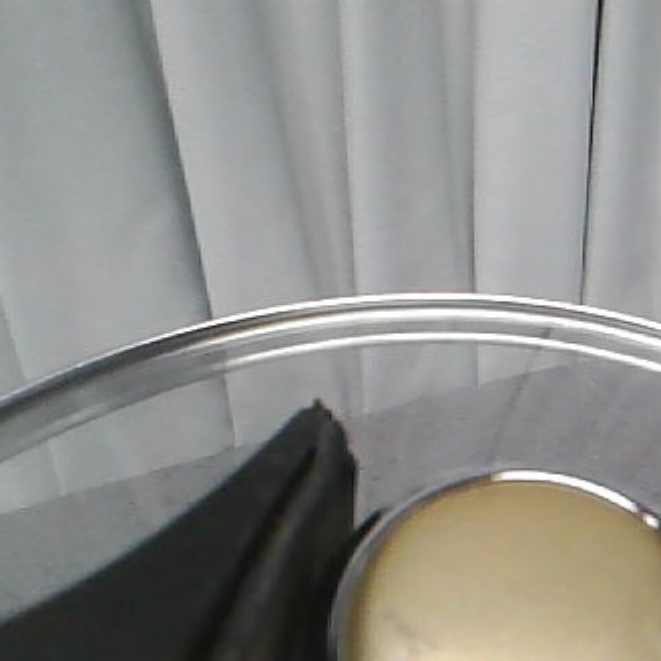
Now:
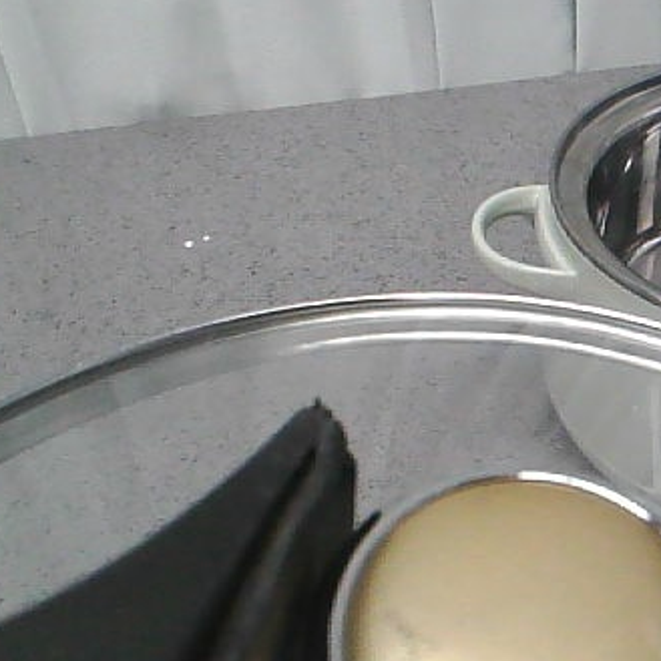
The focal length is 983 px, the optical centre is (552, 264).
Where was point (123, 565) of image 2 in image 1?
on the gripper
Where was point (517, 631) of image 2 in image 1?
moved
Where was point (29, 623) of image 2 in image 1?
on the gripper
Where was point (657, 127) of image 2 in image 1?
out of view
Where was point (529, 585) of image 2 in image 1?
moved
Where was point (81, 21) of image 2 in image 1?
out of view
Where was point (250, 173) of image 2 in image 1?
out of view
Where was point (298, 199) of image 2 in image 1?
out of view
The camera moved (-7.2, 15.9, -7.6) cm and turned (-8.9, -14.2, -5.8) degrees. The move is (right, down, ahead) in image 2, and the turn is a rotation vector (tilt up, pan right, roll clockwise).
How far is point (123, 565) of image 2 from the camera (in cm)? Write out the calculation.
Match in image 1: it moves with the camera, so can't triangulate
Depth by eye: about 8.0 cm
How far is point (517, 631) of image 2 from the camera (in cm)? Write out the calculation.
Match in image 1: it moved, so can't triangulate
Depth by eye: about 9.3 cm
